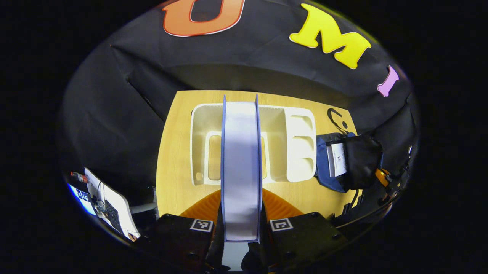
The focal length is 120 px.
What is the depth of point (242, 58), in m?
0.332
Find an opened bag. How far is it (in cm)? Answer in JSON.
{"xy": [323, 168], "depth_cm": 43.4}
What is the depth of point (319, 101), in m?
0.564
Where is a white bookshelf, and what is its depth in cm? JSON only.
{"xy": [297, 148], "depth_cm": 30.3}
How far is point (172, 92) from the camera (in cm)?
48.2
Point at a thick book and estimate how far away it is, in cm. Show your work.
Pixel: (241, 168)
Endpoints: (220, 169), (261, 169)
Apparent span = 261 - 220 = 41 px
Physical span ~ 4.0 cm
Distance from the camera = focal length * physical span / apparent span = 120 * 4.0 / 41 = 11.7 cm
